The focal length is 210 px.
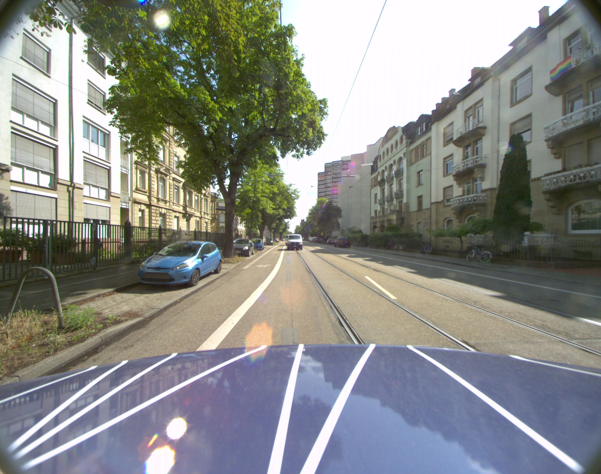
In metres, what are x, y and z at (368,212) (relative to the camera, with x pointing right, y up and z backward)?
(16.56, 6.72, -52.32)

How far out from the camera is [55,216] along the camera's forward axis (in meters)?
12.6

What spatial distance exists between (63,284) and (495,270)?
60.1 feet

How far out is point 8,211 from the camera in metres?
10.5

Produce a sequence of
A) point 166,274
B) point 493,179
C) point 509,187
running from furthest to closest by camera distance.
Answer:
point 493,179, point 509,187, point 166,274

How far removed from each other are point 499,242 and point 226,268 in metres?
15.8

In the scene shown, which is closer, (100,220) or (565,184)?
(565,184)

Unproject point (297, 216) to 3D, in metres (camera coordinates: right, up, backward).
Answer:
(-1.26, 6.19, -57.24)

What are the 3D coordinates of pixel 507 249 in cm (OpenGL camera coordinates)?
(1195, -59, -1226)

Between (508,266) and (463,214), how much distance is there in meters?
12.0

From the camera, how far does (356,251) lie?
23840mm

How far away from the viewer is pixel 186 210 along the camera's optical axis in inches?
1110

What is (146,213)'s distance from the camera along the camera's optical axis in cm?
2075

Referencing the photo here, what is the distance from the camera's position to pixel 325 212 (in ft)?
194

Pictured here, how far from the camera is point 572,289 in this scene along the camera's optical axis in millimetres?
7146

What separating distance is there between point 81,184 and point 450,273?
74.4 feet

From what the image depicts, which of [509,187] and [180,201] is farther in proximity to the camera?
[180,201]

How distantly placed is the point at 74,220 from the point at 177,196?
13.9 meters

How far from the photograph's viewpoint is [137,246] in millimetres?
11315

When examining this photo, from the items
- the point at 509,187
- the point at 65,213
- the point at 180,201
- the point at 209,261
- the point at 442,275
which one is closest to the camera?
the point at 209,261

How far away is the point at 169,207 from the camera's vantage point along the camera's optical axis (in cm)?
2436

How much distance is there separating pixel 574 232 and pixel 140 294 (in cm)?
2320
